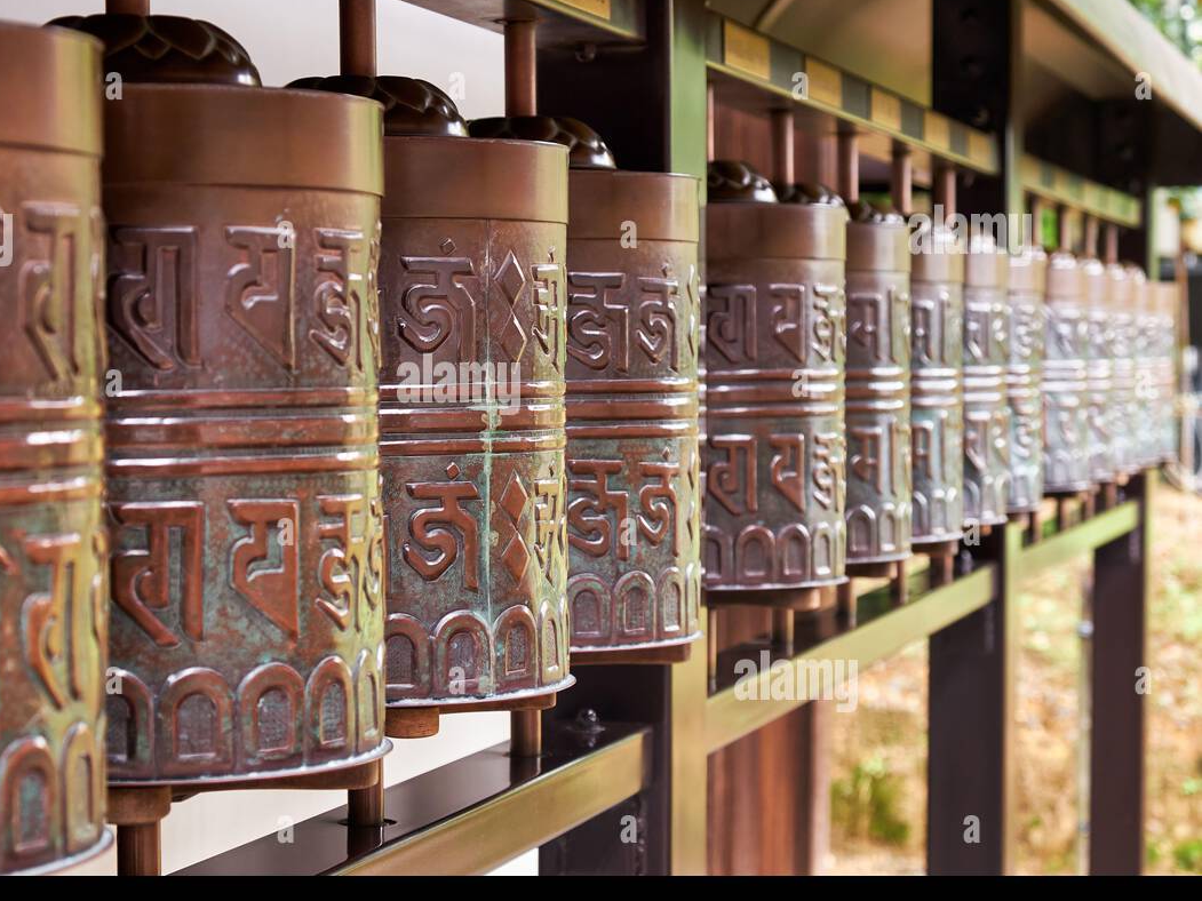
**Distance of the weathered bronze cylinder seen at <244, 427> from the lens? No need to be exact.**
163 centimeters.

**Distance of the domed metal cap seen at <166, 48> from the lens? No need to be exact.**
164 centimeters.

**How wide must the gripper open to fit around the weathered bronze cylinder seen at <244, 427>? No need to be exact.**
14 centimeters

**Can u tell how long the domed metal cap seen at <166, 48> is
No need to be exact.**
around 11 centimeters

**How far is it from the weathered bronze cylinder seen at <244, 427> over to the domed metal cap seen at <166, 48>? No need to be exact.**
Around 21 centimeters.

